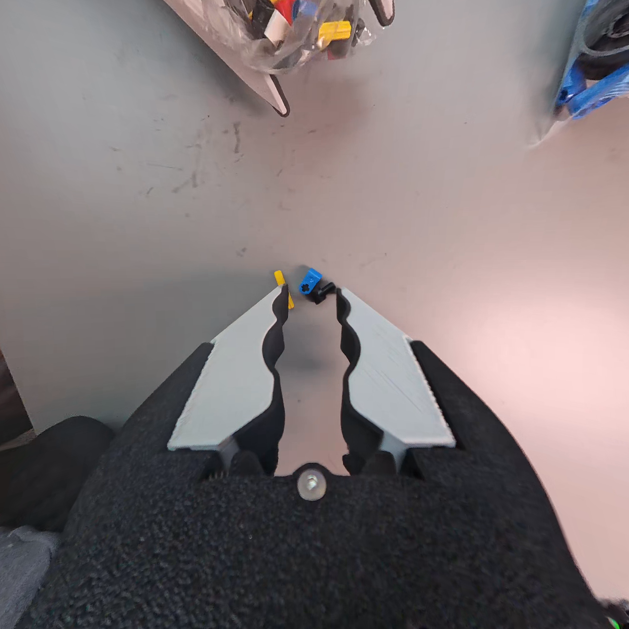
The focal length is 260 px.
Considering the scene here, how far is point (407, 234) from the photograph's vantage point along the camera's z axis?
15.0 cm

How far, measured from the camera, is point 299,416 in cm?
17.2

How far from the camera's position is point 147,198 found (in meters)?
0.157

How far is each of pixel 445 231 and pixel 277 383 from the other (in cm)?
12.9

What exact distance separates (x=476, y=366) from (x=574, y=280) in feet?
0.231

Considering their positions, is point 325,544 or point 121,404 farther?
point 121,404

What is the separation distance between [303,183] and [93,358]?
0.576 ft

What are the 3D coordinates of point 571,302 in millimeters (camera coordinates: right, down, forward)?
(146, -7, 150)

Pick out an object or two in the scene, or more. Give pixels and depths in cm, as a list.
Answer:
- grey table (442, 204): 14.7 cm

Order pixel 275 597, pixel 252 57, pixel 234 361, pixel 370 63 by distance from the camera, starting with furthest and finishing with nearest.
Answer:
pixel 370 63 → pixel 252 57 → pixel 234 361 → pixel 275 597

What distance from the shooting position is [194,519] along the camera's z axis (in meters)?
0.047

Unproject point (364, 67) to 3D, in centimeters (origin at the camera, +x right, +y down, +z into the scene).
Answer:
(2.6, -13.0, 13.9)

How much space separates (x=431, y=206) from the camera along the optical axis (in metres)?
0.147

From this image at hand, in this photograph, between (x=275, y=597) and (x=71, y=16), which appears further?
(x=71, y=16)

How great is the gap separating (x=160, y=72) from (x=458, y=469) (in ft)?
0.728

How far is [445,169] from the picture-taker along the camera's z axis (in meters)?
0.144

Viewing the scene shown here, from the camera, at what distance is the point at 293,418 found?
0.173 meters

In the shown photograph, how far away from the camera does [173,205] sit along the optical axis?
156 mm
